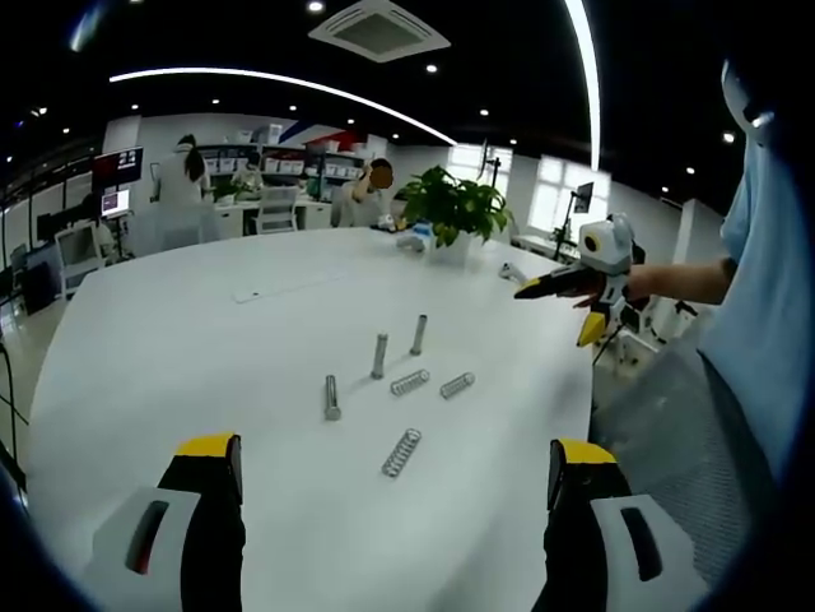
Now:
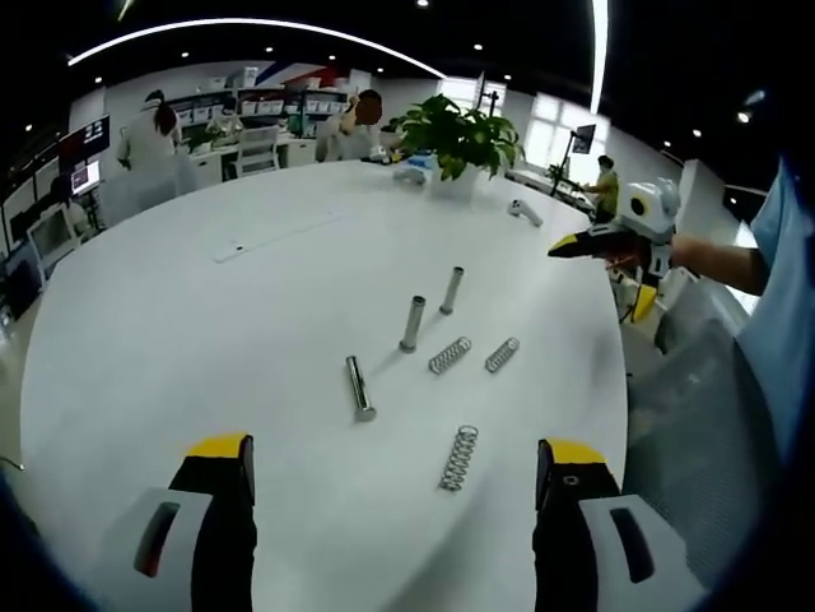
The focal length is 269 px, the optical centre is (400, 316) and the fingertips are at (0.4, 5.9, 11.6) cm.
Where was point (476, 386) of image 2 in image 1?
[430, 407]
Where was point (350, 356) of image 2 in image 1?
[329, 375]
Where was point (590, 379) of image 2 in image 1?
[546, 410]
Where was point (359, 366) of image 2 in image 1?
[336, 383]
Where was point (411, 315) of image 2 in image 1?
[378, 349]
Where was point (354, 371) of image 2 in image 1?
[332, 387]
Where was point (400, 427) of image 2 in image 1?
[360, 428]
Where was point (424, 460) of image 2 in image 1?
[374, 452]
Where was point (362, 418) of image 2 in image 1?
[330, 417]
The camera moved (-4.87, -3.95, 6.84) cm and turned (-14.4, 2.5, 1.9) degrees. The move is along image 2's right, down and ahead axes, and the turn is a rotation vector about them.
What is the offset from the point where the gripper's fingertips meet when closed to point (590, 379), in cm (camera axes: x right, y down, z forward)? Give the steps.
In image 1: (546, 410)
Lens distortion: too large to triangulate
Estimated depth ≈ 25.9 cm
Right of the camera ≈ 22.9 cm
Down from the camera ≈ 7.5 cm
Offset = (right, down, depth) - fingertips = (22.9, 7.5, 25.9) - (0.4, 5.9, 11.6) = (22.5, 1.6, 14.3) cm
Between the fingers? no
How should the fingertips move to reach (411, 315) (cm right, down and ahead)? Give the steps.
In image 1: (378, 349)
Lens distortion: small
With the camera's turn undone = (378, 349) rotated by (14.4, -2.5, -1.9) degrees = (366, 282)
Parallax in x = 366 - 411 = -45 px
Pixels from centre = 366 - 400 = -34 px
Depth = (focal length * move right - pixels from centre * move ahead) / parallax = (269 * (-4.87) - (-34) * 6.84) / (-45) = (-1310.03 - (-232.56)) / (-45) = -1077.47 / (-45) = 23.9 cm
Right of the camera = (x - centre x) * depth / focal length = (411 - 400) * 23.9 / 269 = 1.0 cm
Down from the camera = (y - centre y) * depth / focal length = (315 - 316) * 23.9 / 269 = -0.1 cm
Offset = (right, down, depth) - fingertips = (1.0, -0.1, 23.9) - (0.4, 5.9, 11.6) = (0.6, -6.0, 12.3) cm
Between the fingers? no
